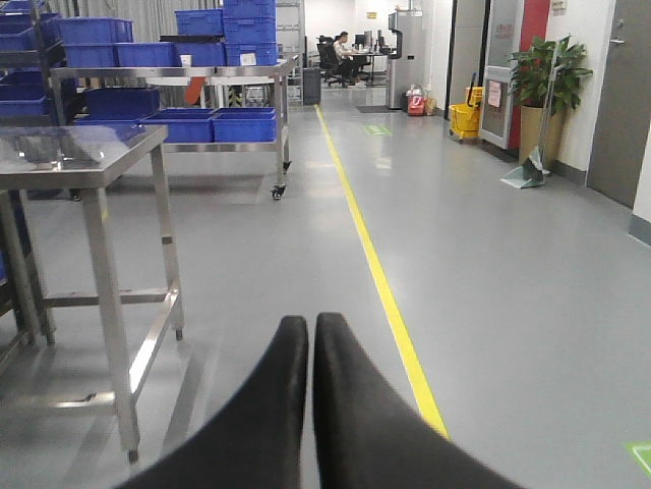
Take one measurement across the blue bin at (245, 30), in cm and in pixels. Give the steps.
Actual span ≈ 32.2 cm
Edges: (225, 30), (275, 30)
Span in pixels = 275 - 225 = 50 px
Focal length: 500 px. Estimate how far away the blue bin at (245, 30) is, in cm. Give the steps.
Depth = focal length · actual span / span in pixels = 500 · 32.2 / 50 = 322.0 cm
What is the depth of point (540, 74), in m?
3.753
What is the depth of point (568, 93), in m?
3.643
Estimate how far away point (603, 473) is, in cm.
125.3
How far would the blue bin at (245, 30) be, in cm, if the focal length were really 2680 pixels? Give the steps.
Depth = focal length · actual span / span in pixels = 2680 · 32.2 / 50 = 1725.9 cm
